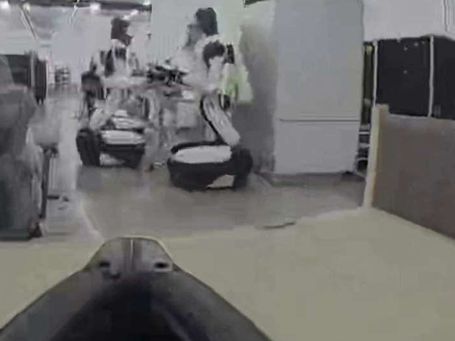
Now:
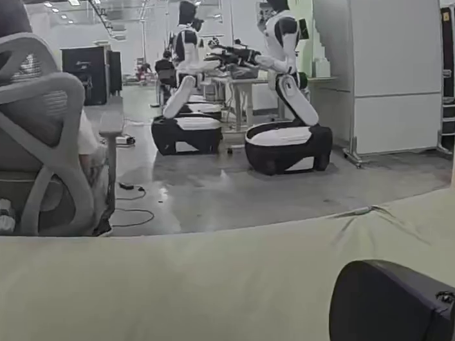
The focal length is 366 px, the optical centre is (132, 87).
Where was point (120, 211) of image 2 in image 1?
[49, 219]
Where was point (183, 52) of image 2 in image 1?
[112, 67]
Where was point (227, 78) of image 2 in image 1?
[152, 95]
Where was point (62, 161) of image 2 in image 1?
[6, 170]
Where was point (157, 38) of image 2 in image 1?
[84, 50]
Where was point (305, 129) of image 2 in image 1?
[226, 149]
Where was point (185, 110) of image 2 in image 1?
[109, 123]
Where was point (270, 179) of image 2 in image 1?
[190, 194]
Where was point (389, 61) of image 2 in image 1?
[310, 89]
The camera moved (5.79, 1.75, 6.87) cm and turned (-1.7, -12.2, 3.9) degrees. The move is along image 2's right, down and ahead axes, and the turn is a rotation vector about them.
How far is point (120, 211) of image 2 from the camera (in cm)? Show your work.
Match in image 1: (49, 219)
Lens distortion: too large to triangulate
Depth ≈ 220.1 cm
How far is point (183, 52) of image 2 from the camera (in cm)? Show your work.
Match in image 1: (112, 67)
Lens distortion: small
Corrected for the turn = (112, 67) rotated by (1.7, 12.2, -3.9) degrees = (189, 55)
Disparity in x = 189 − 183 = 6 px, too small to triangulate
Depth ≈ 357.6 cm
